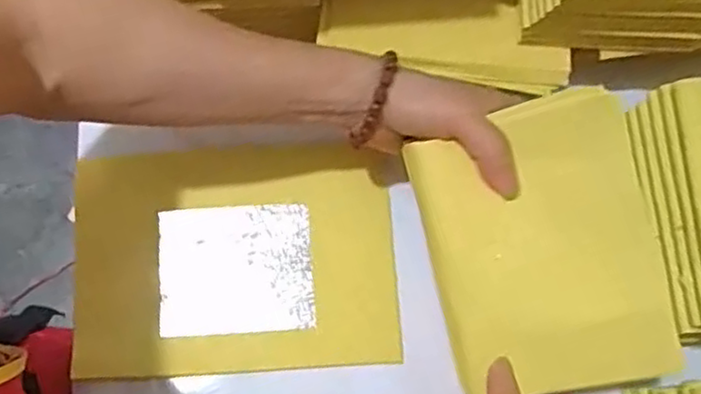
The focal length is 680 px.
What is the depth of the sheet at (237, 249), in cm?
48.3
